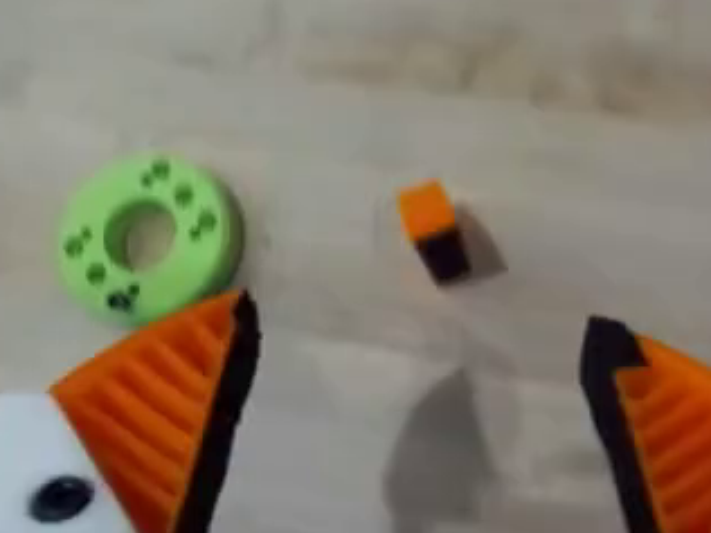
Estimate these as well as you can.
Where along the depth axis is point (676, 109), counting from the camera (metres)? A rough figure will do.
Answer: Approx. 0.39m.
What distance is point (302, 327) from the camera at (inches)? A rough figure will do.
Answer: Approx. 16in.
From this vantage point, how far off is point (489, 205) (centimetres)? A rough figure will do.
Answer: Approx. 39cm.
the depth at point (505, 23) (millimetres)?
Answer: Approx. 418mm.
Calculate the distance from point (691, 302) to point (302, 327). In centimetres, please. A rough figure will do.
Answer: Approx. 18cm.
